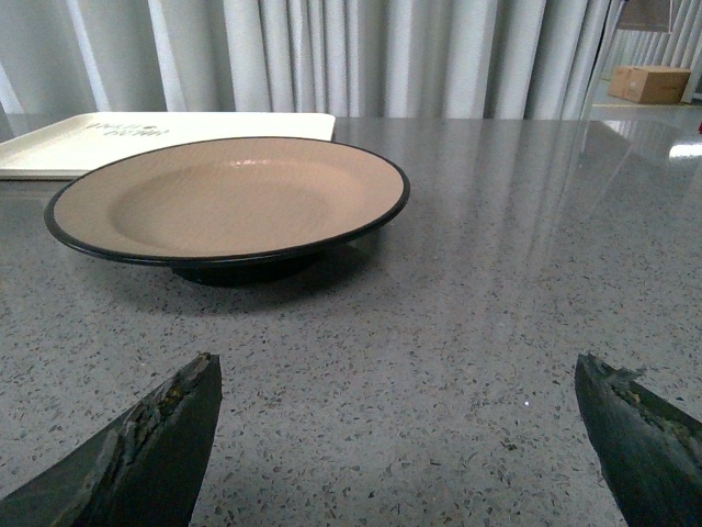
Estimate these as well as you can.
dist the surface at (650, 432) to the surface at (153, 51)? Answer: 81.9cm
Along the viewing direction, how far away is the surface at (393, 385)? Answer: 19.6cm
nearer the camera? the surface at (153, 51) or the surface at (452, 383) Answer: the surface at (452, 383)
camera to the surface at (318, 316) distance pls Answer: 24.1cm
